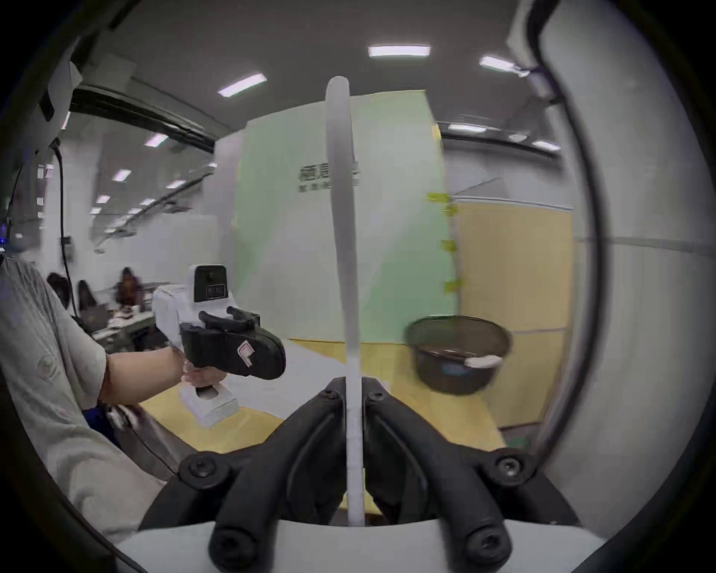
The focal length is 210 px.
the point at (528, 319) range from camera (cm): 84.3
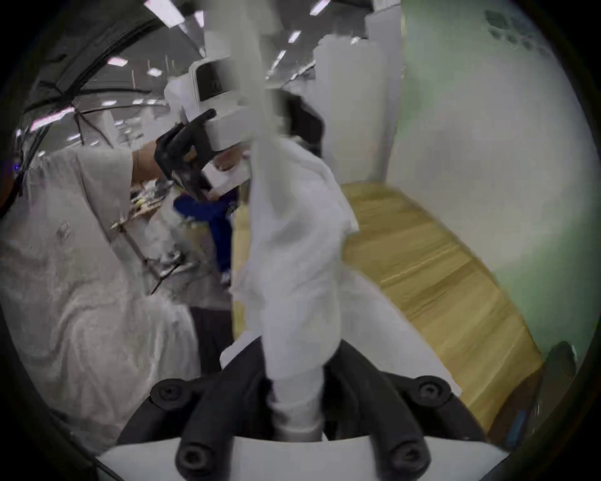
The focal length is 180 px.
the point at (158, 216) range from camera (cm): 128.1
